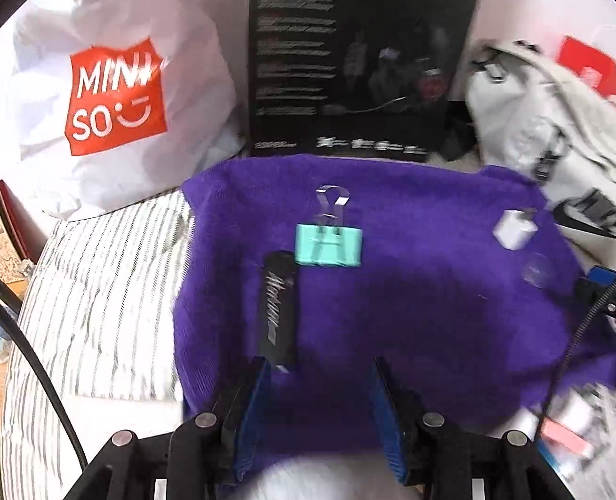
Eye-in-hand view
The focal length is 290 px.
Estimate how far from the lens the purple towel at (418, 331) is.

Approximately 17.1 cm

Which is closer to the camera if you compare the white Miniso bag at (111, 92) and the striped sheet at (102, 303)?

The white Miniso bag

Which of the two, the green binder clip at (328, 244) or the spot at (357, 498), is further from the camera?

The green binder clip at (328, 244)

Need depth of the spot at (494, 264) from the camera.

Approximately 21.6 cm

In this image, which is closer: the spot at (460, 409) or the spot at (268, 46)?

The spot at (460, 409)

